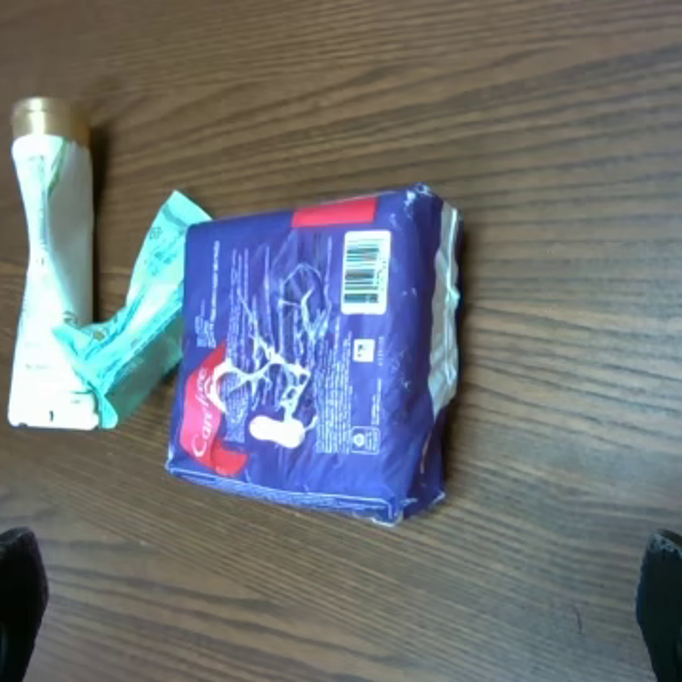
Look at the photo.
**For which would a laser rangefinder at the camera measure a longer light flight time: the white tube or the purple pack?**
the white tube

**Is the sign of range_to(the purple pack) minus range_to(the white tube) negative or positive?**
negative

**Is a rightward move in the image the correct choice for getting from the white tube to the purple pack?**
yes

**Of the white tube and the purple pack, how many sit further left in the photo than the purple pack: none or one?**
one

